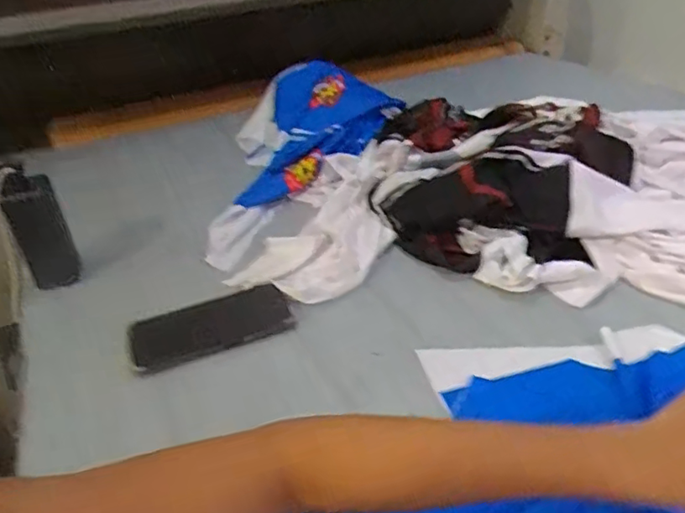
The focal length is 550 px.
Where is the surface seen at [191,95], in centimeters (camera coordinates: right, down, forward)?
(-33.3, -35.6, 121.7)

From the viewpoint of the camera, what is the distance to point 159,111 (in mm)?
1296

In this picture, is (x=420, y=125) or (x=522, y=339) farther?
(x=420, y=125)

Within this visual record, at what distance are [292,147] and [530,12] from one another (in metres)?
0.839

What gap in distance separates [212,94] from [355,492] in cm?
105.3

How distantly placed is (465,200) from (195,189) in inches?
30.46

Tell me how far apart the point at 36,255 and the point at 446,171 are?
1.723 ft

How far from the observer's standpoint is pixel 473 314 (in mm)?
618

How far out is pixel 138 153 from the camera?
125.5cm

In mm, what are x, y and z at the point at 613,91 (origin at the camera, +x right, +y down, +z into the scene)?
(766, -467, 1558)

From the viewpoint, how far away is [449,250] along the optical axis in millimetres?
685

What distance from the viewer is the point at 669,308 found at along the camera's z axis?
0.575 meters

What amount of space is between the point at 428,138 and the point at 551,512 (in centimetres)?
58.1

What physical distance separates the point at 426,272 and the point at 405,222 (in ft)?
0.240

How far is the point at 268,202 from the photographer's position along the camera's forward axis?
838 mm

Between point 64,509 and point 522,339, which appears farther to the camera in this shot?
point 522,339

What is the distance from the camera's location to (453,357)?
548 millimetres

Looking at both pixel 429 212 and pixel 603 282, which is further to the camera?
pixel 429 212

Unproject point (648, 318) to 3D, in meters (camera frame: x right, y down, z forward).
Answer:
(0.313, 0.064, 0.563)

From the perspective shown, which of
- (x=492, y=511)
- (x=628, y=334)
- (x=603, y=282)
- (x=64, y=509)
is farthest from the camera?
(x=603, y=282)

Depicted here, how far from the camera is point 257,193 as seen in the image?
83.9 cm

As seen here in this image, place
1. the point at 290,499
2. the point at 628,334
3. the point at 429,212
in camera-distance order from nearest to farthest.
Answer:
the point at 290,499 → the point at 628,334 → the point at 429,212

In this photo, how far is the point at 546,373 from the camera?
1.698 feet
